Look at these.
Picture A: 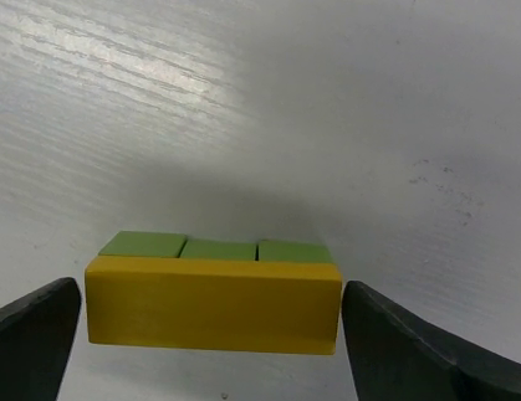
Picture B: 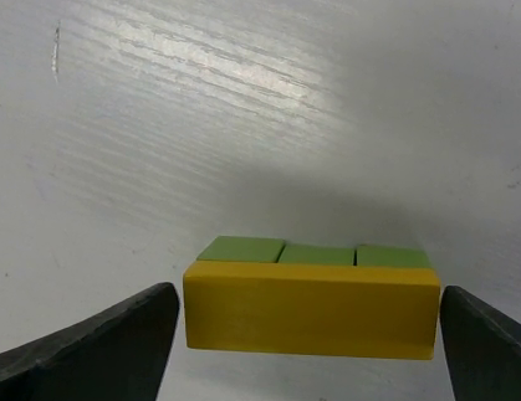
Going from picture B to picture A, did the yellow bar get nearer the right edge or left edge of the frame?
left edge

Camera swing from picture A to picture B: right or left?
left

